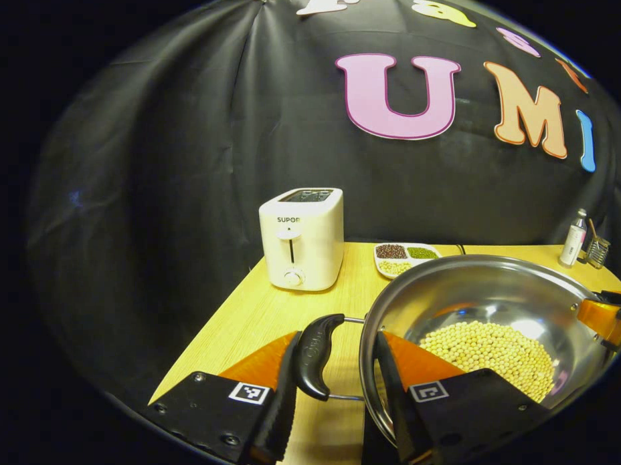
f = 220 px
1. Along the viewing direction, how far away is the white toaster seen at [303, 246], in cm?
approximately 30.9 cm
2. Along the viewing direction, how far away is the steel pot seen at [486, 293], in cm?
approximately 17.9 cm
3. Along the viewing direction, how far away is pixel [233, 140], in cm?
approximately 49.4 cm
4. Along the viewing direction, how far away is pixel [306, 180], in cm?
approximately 54.7 cm
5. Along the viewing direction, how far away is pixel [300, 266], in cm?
approximately 32.2 cm
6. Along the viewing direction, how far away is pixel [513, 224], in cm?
approximately 41.9 cm
